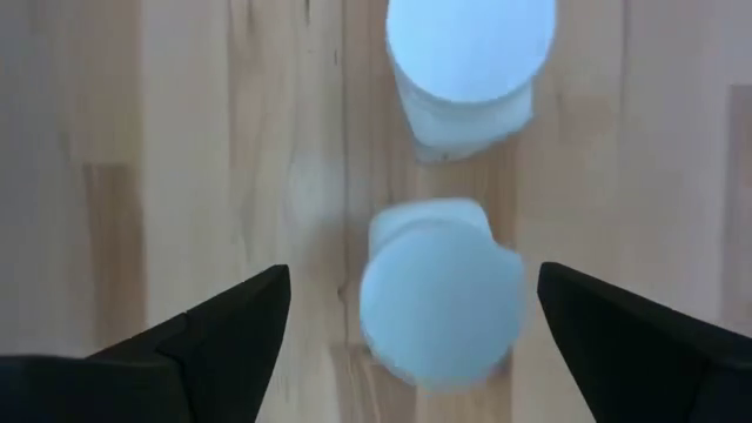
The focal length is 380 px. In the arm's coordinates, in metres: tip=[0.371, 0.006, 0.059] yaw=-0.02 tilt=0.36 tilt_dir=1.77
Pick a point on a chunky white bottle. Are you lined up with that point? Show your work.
Chunky white bottle: pixel (442, 294)
Spot straight below the gripper: (415, 281)
Error right in the image: about 0.006 m
Error up in the image: about 0.001 m
Image right, in the arm's axes = (cos(yaw), sin(yaw)) = (cos(-0.02), sin(-0.02)) = (1.000, -0.020)
Image up, in the arm's axes = (-sin(yaw), cos(yaw)) = (0.020, 1.000)
Move = error right * image right + error up * image up = 0.006 * (1.000, -0.020) + 0.001 * (0.020, 1.000) = (0.006, 0.001) m
New position = tip + move = (0.371, 0.006) + (0.006, 0.001) = (0.377, 0.007) m
Length of the move = sqrt(0.006^2 + 0.001^2) = 0.006 m
Lined up (within 0.02 m)? 0.006 < 0.02, so yes
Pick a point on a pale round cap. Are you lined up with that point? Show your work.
Pale round cap: pixel (468, 45)
Spot straight below the gripper: (415, 281)
Error right in the image: about 0.012 m
Error up in the image: about 0.057 m
Image right, in the arm's axes = (cos(yaw), sin(yaw)) = (cos(-0.02), sin(-0.02)) = (1.000, -0.020)
Image up, in the arm's axes = (-sin(yaw), cos(yaw)) = (0.020, 1.000)
Move = error right * image right + error up * image up = 0.012 * (1.000, -0.020) + 0.057 * (0.020, 1.000) = (0.013, 0.057) m
New position = tip + move = (0.371, 0.006) + (0.013, 0.057) = (0.384, 0.063) m
Length of the move = sqrt(0.013^2 + 0.057^2) = 0.058 m
Lined up (within 0.02 m)? 0.058 >= 0.02, so no
